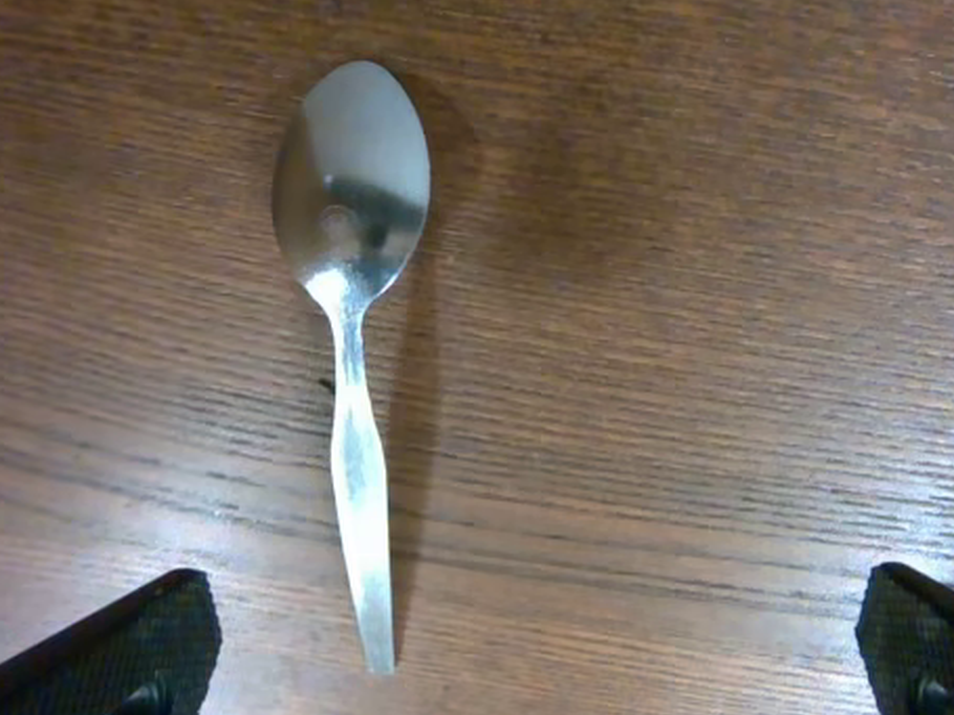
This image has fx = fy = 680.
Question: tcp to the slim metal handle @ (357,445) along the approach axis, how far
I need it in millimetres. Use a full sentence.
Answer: The fingertips would draw level with the slim metal handle @ (357,445) after a forward move of 46 millimetres.

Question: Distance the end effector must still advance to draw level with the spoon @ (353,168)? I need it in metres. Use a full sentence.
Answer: Moving straight along its axis, the tool tip reaches the level of the spoon @ (353,168) after 0.051 metres.

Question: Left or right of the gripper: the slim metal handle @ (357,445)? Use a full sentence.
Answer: To grasp the slim metal handle @ (357,445), the jaws have to slide left.

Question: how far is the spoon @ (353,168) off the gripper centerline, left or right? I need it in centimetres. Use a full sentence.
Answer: The lateral move that lines the hand up with the spoon @ (353,168) is 3.3 centimetres to the left.

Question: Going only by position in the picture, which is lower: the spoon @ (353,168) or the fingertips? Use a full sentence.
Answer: The fingertips are lower in the picture.

